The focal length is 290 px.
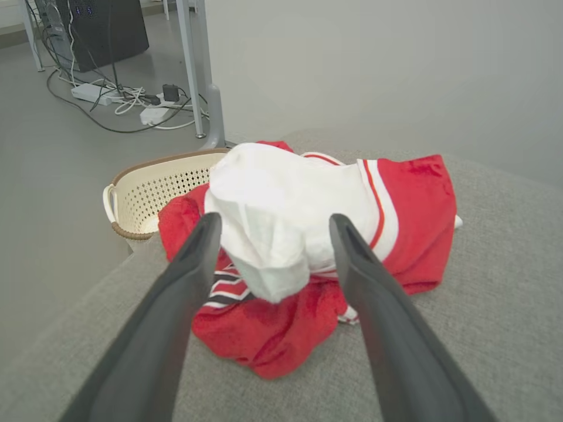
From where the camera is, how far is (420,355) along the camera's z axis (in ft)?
0.191

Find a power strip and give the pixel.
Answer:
(90, 92)

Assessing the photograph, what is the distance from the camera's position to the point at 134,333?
6.3cm

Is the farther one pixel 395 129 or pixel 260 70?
pixel 260 70

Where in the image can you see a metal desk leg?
[192, 70]

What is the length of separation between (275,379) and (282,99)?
27.24 inches

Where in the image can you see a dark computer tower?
(97, 29)

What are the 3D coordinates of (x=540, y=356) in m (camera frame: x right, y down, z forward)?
(0.147, 0.083, 0.157)

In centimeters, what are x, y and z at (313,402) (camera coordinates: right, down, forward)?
(1.6, 9.7, 14.6)

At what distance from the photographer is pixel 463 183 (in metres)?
0.285

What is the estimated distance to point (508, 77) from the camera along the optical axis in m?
0.468

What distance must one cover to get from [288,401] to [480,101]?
593 millimetres

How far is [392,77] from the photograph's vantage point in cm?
56.5

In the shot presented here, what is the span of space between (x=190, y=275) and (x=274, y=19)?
0.694 metres

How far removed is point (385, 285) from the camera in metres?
0.074

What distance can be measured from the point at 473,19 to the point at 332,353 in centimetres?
56.5

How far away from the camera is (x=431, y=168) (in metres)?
0.214

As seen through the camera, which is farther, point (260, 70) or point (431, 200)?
point (260, 70)

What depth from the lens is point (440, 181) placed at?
0.687ft

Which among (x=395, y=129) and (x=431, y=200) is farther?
(x=395, y=129)
